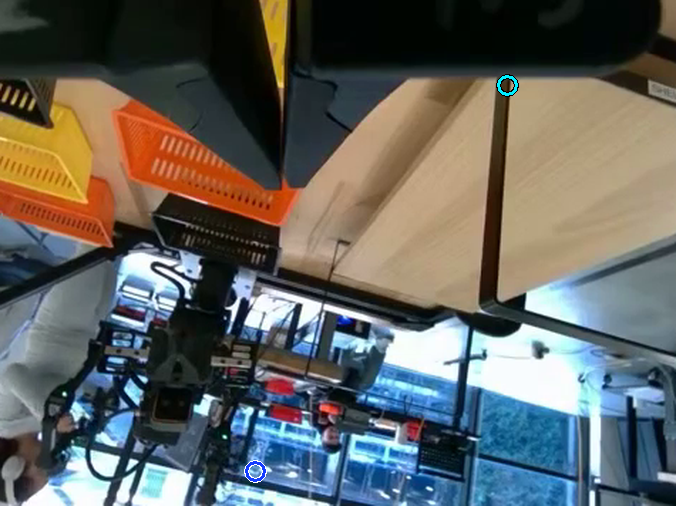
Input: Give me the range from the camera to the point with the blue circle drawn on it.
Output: approx. 397.9 centimeters
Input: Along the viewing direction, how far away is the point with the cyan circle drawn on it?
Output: approx. 21.9 centimeters
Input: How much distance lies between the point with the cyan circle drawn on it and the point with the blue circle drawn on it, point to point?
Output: approx. 432.0 centimeters
